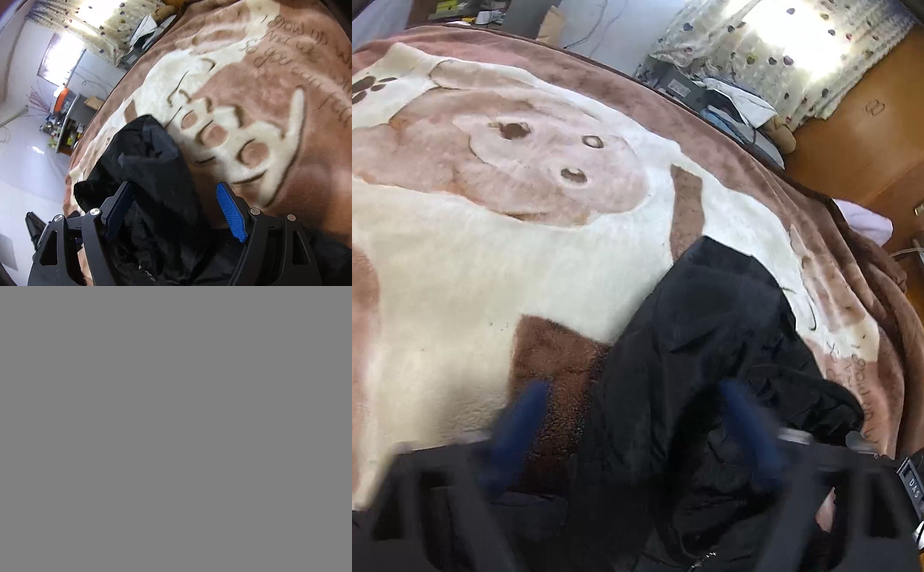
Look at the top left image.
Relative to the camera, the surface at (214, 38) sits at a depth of twenty-nine centimetres.
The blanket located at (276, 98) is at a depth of fifteen centimetres.
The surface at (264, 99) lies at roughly seventeen centimetres from the camera.
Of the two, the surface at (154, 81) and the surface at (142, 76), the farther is the surface at (142, 76).
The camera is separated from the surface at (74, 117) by one hundred nineteen centimetres.
